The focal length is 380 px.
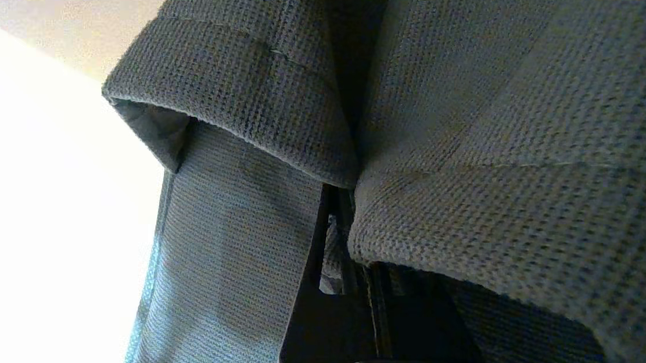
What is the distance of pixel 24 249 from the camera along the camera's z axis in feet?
0.91

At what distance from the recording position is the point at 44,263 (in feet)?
0.88

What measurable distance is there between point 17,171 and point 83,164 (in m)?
0.07

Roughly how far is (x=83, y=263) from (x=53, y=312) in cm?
4.7

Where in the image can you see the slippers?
(475,128)

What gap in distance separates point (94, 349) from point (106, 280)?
0.05 m

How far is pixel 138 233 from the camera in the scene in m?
0.24

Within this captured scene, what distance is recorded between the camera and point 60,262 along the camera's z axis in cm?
26.4

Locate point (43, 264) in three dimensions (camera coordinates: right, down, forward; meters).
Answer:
(-0.204, 0.061, 0.270)

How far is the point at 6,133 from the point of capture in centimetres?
29.0

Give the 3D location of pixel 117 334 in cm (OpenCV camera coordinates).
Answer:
(-13.5, 10.0, 24.1)

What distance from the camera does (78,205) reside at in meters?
0.26

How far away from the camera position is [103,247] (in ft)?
0.82

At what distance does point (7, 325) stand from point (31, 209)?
91 millimetres

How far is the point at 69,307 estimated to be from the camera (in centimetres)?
25.8
